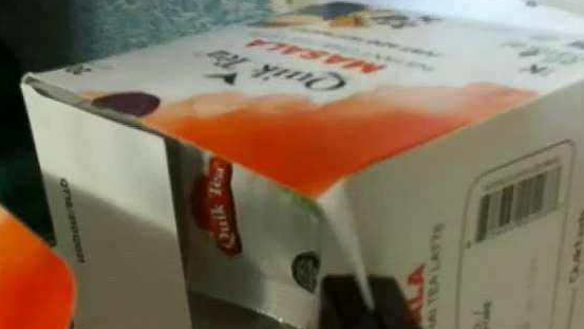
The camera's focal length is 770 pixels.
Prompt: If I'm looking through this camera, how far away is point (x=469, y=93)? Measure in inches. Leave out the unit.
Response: 7.8

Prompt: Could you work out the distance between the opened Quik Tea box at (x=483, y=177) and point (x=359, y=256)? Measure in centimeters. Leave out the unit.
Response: 4.2

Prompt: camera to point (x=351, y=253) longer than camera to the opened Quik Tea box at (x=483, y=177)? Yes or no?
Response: no

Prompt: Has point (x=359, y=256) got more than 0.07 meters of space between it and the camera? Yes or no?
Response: yes

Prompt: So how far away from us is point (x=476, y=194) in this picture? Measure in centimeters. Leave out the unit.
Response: 18.7

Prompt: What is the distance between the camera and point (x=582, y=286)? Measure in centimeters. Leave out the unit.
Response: 23.1

